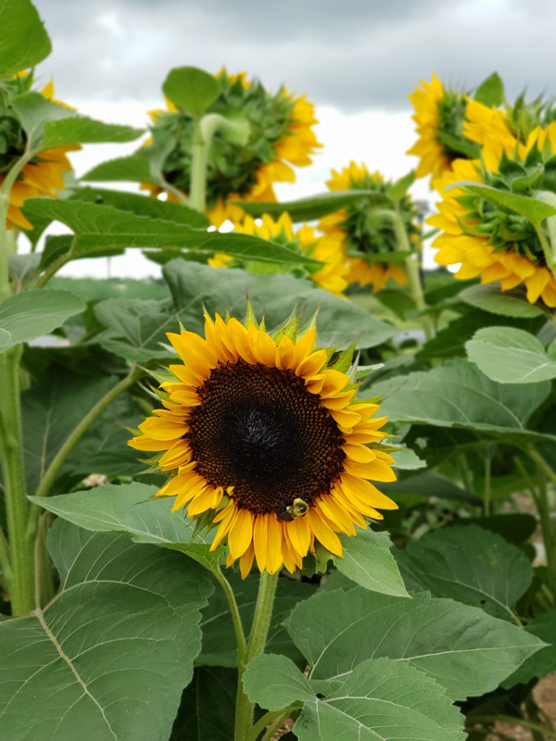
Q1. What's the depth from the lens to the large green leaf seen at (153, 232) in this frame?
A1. about 0.778 m

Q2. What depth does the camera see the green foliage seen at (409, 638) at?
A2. about 0.669 m

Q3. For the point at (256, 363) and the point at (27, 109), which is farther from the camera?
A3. the point at (27, 109)

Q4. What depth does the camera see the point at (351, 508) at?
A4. about 0.620 m

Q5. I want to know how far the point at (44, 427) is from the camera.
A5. about 0.971 m

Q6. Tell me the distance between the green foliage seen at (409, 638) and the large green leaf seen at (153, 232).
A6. about 0.323 m

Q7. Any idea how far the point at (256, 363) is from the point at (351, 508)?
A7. about 0.096 m

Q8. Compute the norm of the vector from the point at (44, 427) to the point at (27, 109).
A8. about 0.278 m

